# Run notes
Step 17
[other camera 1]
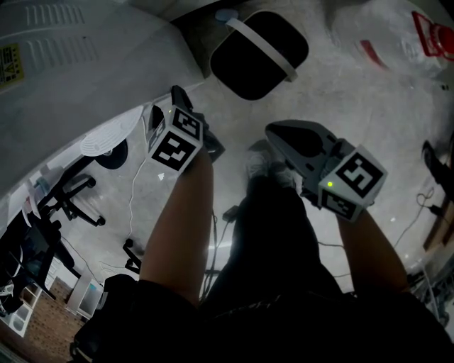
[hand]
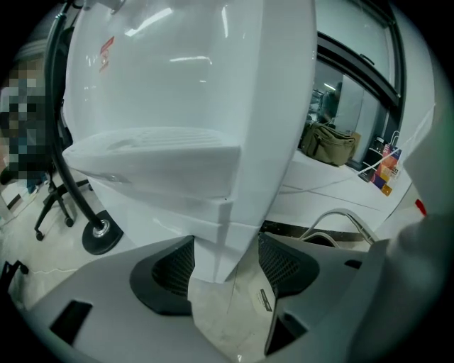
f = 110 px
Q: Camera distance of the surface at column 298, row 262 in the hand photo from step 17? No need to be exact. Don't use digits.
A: four centimetres
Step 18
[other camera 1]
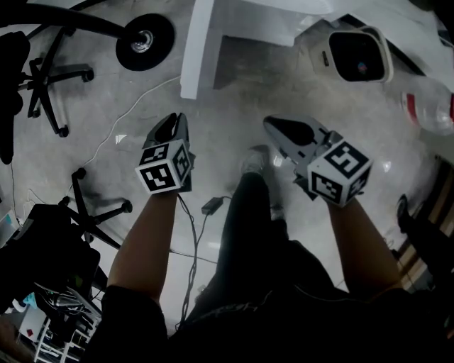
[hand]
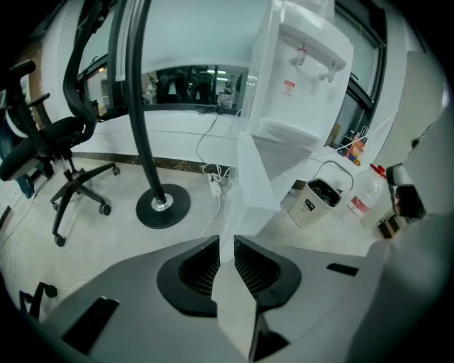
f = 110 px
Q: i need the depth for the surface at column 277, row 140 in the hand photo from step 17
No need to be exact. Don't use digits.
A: four centimetres
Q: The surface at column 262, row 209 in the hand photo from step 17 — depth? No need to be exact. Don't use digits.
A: seven centimetres
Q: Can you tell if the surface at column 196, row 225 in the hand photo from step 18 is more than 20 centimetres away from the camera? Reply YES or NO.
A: YES
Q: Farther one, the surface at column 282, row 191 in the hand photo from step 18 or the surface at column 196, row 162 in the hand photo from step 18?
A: the surface at column 196, row 162 in the hand photo from step 18
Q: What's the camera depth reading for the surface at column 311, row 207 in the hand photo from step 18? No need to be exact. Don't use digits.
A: forty-four centimetres
